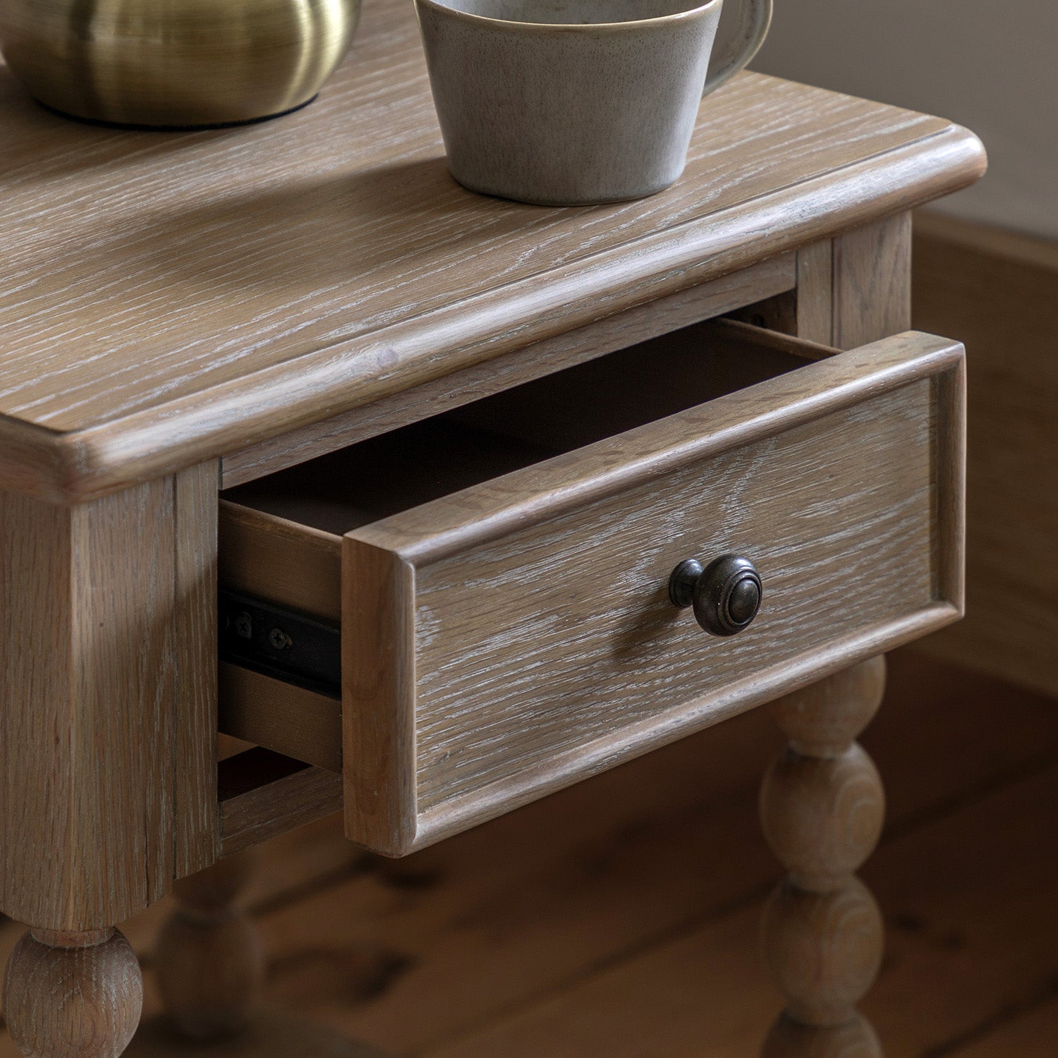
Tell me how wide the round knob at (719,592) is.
1.2 inches.
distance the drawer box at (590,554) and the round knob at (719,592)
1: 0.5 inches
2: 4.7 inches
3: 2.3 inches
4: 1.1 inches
3
